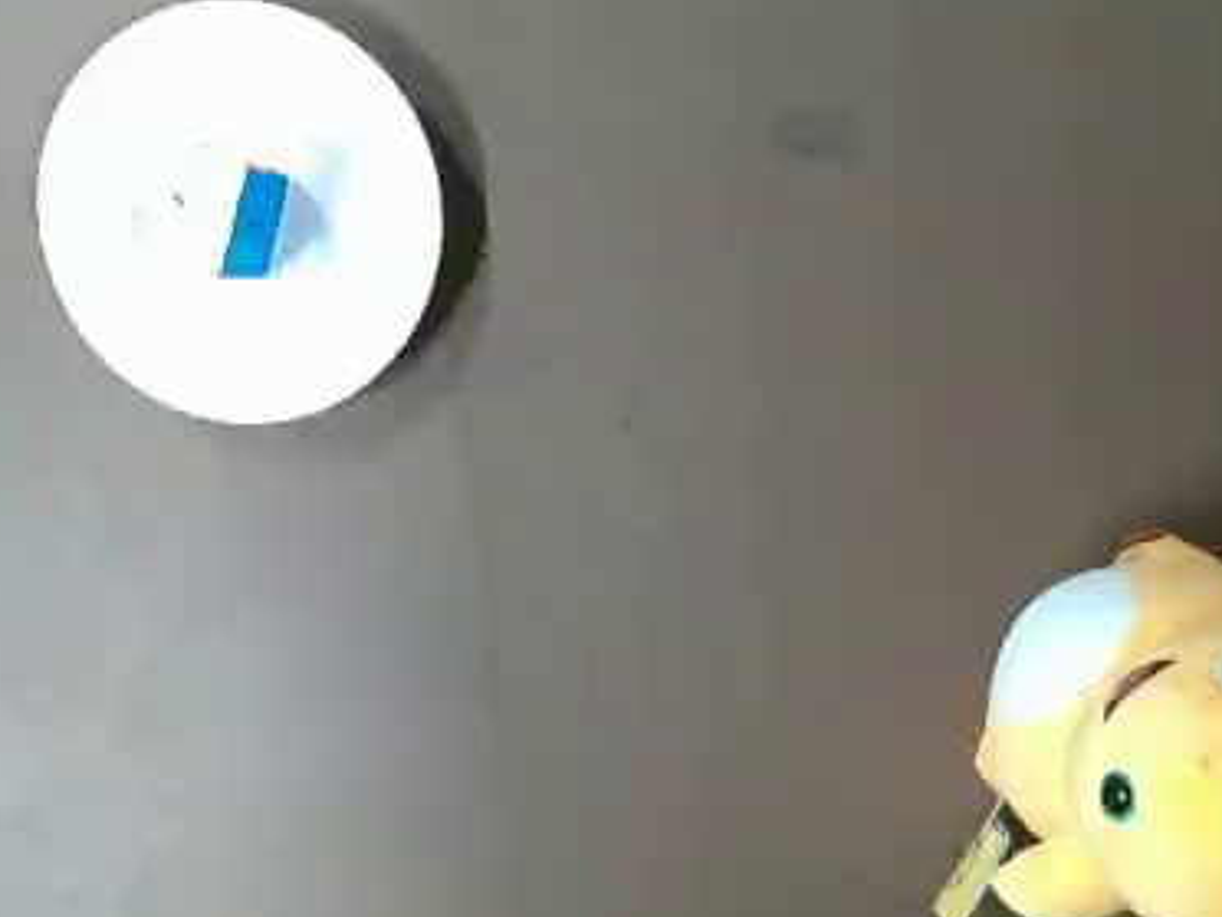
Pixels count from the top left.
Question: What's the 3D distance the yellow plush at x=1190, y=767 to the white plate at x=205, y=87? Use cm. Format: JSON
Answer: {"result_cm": 50.3}

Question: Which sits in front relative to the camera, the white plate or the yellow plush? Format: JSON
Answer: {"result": "yellow plush"}

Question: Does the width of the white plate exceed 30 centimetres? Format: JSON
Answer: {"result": false}

